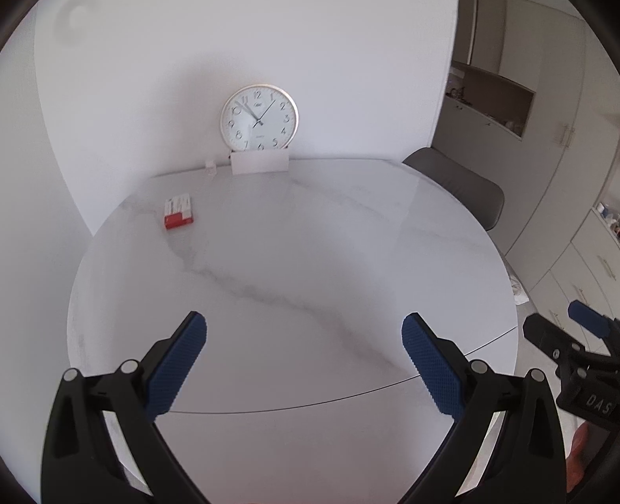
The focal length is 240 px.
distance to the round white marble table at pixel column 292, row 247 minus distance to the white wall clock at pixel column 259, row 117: -14 centimetres.
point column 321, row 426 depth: 30 centimetres.
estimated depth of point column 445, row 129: 206 centimetres.
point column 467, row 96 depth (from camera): 183 centimetres.
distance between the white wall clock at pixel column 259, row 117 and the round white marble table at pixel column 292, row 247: 46 centimetres.
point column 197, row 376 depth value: 34 centimetres.
